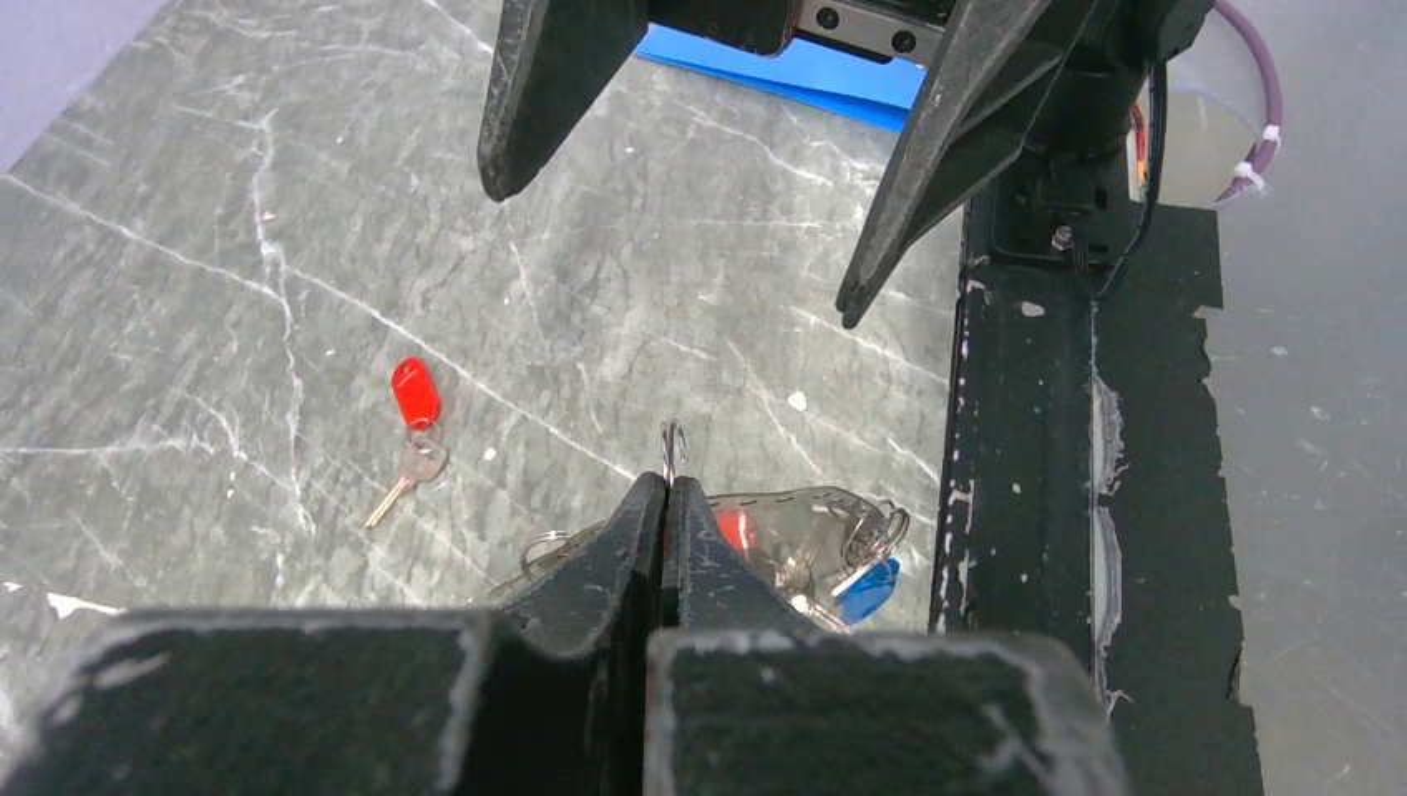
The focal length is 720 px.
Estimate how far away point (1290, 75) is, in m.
0.419
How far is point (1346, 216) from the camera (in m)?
0.367
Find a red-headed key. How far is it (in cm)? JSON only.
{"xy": [412, 385], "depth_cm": 39.1}
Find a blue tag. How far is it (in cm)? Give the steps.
Location: (866, 596)
Edges: (841, 614), (898, 571)
Span in the image = sqrt((898 - 841)^2 + (614 - 571)^2) = 71 px
Actual span: about 3.0 cm
Depth = focal length * actual span / span in the image = 720 * 3.0 / 71 = 30.4 cm
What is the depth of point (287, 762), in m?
0.030
